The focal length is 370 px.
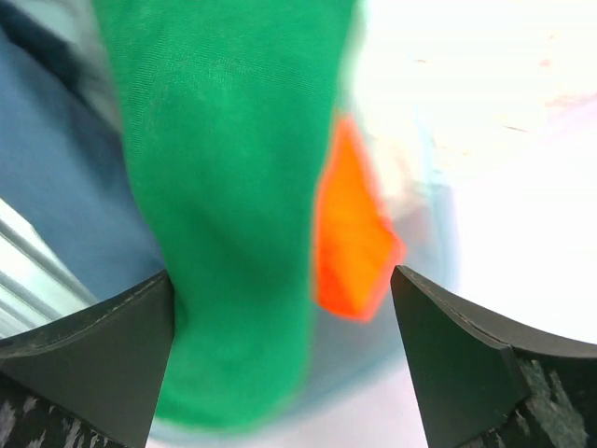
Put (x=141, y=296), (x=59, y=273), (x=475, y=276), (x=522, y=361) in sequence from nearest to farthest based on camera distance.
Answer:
(x=522, y=361) → (x=141, y=296) → (x=59, y=273) → (x=475, y=276)

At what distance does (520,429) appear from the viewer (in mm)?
66

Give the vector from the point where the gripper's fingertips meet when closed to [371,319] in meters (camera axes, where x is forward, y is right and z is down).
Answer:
(0.151, 0.064, 0.057)

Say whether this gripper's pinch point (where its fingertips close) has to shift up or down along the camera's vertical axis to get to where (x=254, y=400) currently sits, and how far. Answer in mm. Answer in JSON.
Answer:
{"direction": "down", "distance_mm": 61}

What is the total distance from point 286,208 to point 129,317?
6.4 centimetres

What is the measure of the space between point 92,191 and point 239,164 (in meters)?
0.091

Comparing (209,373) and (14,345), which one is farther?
(209,373)

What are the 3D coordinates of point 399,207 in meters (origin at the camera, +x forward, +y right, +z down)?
(0.332, 0.089, -0.017)

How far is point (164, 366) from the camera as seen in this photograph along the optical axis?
12.8cm

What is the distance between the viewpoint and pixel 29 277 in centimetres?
26.1

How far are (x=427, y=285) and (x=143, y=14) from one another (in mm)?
126

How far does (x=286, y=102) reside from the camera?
0.128 metres

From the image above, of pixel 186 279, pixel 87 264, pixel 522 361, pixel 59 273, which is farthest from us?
pixel 59 273

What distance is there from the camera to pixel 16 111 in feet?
0.489

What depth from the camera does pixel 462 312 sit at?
95 mm

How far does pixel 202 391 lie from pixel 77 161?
0.118 meters

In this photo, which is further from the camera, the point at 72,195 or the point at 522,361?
the point at 72,195

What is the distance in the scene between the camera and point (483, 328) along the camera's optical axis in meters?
0.083

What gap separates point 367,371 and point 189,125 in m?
0.257

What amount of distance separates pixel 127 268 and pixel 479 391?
19.1 centimetres

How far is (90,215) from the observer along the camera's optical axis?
0.589ft

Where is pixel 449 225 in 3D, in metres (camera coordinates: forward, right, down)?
(0.350, 0.142, -0.001)

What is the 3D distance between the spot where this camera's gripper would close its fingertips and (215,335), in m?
0.038

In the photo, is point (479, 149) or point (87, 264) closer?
point (87, 264)

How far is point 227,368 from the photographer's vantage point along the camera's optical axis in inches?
6.17

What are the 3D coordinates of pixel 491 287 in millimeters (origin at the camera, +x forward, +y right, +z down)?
(319, 167, 54)

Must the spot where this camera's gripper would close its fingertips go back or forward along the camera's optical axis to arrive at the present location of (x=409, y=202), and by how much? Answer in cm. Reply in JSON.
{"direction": "forward", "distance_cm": 18.4}
